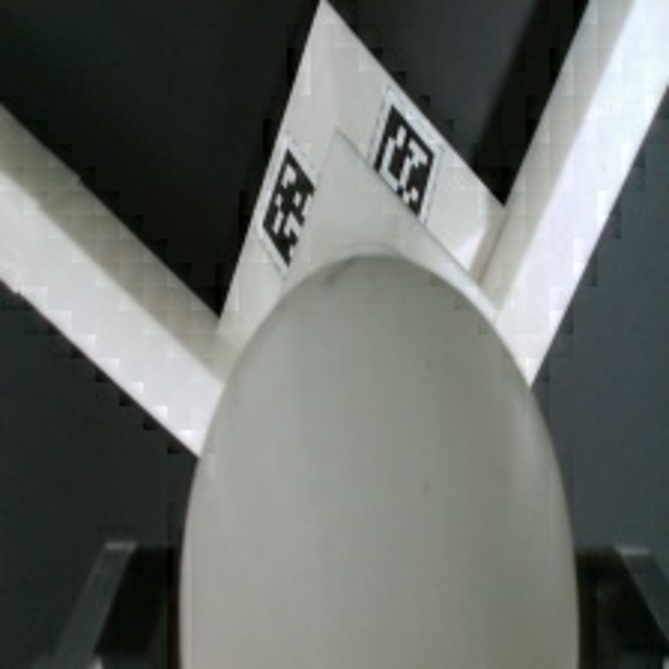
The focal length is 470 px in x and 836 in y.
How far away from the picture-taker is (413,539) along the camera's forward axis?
7.3 centimetres

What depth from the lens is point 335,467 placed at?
0.239ft

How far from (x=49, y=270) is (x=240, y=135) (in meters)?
0.074

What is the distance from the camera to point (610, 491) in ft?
0.718

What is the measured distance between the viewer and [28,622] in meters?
0.232

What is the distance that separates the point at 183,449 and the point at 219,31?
10.4 centimetres

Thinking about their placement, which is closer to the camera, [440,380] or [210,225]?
[440,380]

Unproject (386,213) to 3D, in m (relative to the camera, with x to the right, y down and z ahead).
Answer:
(0.013, -0.018, 0.131)

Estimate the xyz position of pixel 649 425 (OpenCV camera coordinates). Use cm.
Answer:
(13.9, 2.4, 21.3)

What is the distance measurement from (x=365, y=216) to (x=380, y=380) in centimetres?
6.0

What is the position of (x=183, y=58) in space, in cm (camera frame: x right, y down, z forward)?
(-6.0, -5.9, 18.3)

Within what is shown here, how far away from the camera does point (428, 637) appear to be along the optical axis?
0.072 metres

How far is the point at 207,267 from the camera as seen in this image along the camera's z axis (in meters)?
0.199

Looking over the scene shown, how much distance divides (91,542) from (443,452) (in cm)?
20.6

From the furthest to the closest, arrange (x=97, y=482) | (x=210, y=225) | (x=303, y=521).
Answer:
(x=97, y=482), (x=210, y=225), (x=303, y=521)

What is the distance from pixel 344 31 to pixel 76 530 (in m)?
0.177

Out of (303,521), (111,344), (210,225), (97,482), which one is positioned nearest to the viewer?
(303,521)

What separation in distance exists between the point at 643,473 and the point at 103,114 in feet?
0.820

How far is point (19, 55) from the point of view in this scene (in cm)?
18.3

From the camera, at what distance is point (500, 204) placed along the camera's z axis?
18.7cm

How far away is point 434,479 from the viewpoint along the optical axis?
0.241ft

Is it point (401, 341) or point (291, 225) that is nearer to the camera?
point (401, 341)
